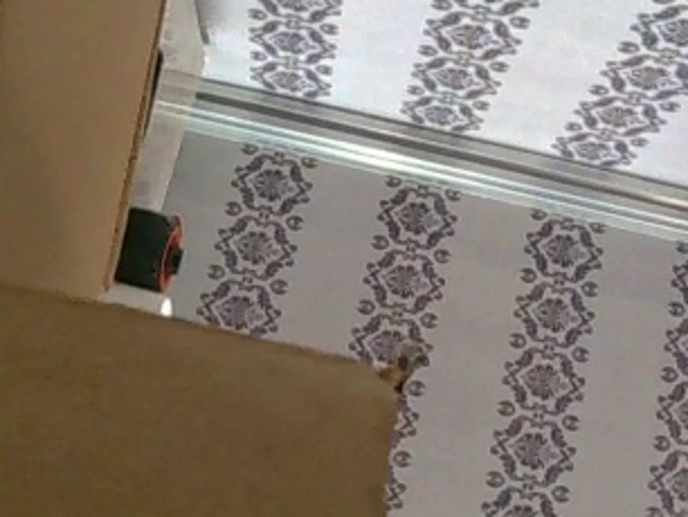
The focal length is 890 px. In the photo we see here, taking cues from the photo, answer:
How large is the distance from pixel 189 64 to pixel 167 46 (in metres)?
0.090

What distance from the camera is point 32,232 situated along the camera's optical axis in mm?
264

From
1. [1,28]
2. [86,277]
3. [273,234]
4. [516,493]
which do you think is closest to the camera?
[1,28]

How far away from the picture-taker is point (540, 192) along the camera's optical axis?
0.787m

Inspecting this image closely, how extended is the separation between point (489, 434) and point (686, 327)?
0.672 ft

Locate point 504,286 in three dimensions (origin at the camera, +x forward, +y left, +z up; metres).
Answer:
(0.778, -0.141, -0.025)

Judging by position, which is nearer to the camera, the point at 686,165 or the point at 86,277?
the point at 86,277

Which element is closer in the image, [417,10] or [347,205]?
[417,10]

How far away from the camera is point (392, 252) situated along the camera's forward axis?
2.561 ft

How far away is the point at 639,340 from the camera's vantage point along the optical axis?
2.532ft

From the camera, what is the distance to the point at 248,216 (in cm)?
78.0

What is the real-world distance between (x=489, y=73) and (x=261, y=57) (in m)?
0.186

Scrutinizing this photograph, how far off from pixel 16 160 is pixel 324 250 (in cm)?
54.2

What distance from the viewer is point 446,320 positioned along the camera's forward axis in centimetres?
76.6

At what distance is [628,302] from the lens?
0.782m

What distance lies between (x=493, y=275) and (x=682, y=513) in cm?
25.1

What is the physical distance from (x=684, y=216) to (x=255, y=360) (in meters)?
0.777

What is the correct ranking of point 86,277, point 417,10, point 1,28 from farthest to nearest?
point 417,10
point 86,277
point 1,28

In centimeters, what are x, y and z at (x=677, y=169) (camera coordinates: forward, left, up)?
(75.8, -28.6, 7.6)

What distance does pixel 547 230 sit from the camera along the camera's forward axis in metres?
0.798

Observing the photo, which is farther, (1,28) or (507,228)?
(507,228)

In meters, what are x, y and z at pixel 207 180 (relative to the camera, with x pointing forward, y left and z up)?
(0.786, 0.121, 0.069)

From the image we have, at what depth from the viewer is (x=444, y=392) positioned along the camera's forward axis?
74.6cm
